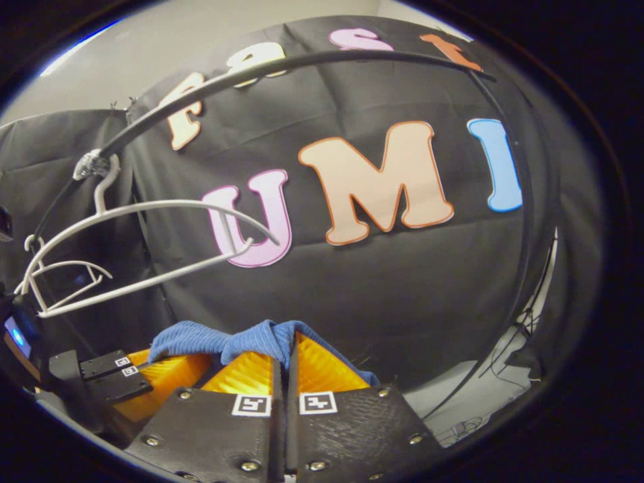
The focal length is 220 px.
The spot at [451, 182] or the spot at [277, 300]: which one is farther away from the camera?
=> the spot at [277, 300]
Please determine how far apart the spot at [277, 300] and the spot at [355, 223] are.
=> 35.2 centimetres
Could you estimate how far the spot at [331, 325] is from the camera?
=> 61.1 centimetres
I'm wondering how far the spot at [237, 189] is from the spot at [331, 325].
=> 54.9 centimetres
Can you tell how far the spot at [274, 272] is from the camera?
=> 60.7 centimetres
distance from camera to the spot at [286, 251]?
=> 59.3 centimetres
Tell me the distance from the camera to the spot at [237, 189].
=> 59.3 centimetres
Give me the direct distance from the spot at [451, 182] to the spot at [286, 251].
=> 50.0 centimetres
